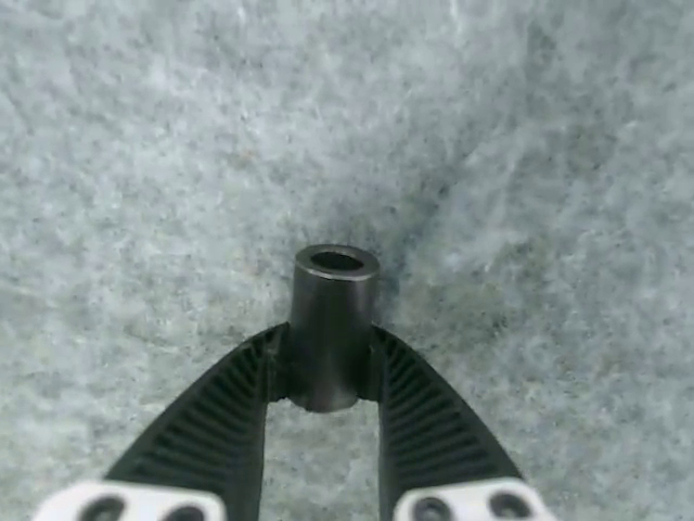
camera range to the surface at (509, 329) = 12.7 centimetres
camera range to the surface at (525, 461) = 13.5 centimetres
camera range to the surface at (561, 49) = 11.3 centimetres
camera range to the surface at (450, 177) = 11.8 centimetres
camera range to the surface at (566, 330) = 12.7 centimetres
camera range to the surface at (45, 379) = 12.7 centimetres
